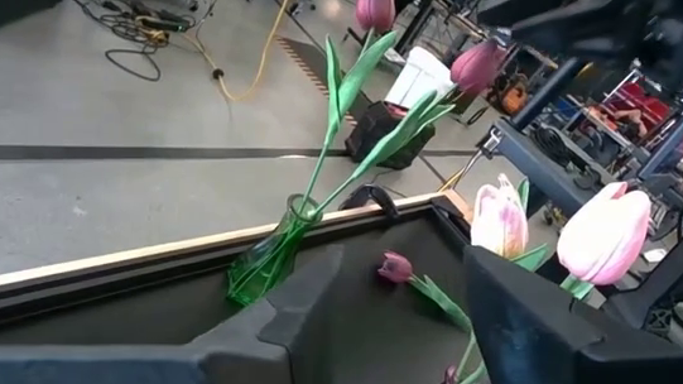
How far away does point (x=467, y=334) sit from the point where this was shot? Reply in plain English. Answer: That's 1.9 ft.
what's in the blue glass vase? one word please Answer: tulips (the vase is green)
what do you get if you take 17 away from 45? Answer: taking 17 away from 45 leaves 28.
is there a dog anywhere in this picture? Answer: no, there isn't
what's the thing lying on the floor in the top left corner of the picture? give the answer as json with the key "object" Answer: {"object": "cables"}
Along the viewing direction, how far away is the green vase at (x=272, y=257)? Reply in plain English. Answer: The green vase at (x=272, y=257) sits about 1.3 ft away.
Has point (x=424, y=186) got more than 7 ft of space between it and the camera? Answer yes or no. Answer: Yes.
